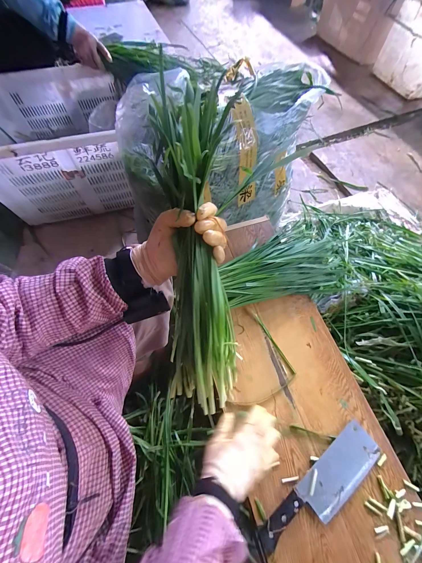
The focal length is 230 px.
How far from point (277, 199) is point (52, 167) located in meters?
0.759

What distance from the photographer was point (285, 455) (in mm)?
446

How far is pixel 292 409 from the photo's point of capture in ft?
1.571

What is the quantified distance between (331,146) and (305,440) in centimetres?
136.9

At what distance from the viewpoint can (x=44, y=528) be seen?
0.197m

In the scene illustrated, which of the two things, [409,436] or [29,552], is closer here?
[29,552]

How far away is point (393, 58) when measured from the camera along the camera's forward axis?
1.449 m

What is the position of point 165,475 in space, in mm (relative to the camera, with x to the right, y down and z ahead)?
(-99, 417, 485)

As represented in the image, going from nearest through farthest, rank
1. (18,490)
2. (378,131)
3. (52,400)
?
(18,490) < (52,400) < (378,131)

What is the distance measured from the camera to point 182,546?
0.266m

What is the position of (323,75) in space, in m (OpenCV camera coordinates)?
(0.322, -0.589, 0.648)

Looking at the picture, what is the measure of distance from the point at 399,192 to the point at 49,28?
5.108ft

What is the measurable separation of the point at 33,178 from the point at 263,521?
110.1cm

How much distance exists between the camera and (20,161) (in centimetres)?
70.2

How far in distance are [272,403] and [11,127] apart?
141.2 centimetres

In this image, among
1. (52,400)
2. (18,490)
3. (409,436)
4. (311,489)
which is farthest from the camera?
(409,436)

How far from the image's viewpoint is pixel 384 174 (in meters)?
1.144

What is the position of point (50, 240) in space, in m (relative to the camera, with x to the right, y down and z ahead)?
(-0.702, -0.180, 0.989)

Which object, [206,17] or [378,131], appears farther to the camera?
[206,17]

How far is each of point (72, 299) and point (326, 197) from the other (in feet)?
3.657

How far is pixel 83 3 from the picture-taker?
117.7 cm

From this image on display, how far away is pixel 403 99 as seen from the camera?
1.413m
